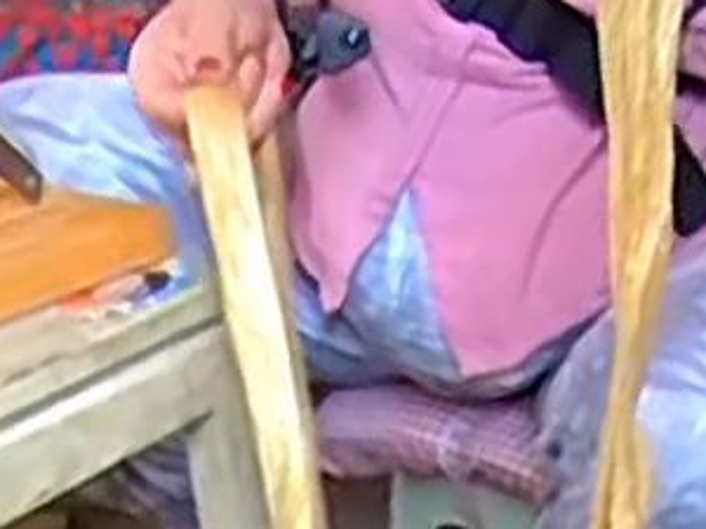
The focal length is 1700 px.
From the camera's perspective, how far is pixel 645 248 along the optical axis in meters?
0.53

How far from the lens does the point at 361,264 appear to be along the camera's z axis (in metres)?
1.00

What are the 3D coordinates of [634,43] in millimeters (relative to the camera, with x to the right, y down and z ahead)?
(88, -69, 529)

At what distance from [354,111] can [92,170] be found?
0.20 metres

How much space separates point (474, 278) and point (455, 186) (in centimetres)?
5.3

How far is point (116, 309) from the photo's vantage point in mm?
800

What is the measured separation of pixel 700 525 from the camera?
730 mm

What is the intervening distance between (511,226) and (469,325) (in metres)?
0.07

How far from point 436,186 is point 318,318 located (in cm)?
15.6

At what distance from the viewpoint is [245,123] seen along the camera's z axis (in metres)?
0.79

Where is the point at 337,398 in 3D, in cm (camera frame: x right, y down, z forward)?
(-1.0, 8.9, 112.5)

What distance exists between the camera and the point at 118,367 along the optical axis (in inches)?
30.95

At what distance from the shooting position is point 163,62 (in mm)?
808

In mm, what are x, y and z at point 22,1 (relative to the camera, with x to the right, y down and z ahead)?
(-258, -206, 1346)

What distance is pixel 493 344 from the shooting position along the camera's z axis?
3.176 ft

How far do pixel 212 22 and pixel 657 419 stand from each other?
0.934 ft

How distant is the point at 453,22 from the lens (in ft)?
3.10
